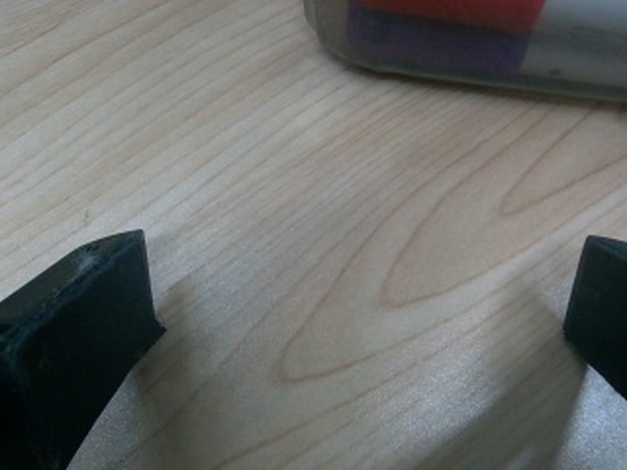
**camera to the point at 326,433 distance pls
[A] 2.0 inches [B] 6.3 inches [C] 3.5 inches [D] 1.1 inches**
C

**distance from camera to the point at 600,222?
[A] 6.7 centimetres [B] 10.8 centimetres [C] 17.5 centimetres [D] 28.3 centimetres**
B

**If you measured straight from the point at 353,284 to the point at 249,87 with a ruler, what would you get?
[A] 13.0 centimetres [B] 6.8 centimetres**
B

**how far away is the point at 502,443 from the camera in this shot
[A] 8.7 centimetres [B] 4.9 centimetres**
A

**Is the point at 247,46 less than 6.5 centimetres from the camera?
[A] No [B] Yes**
A

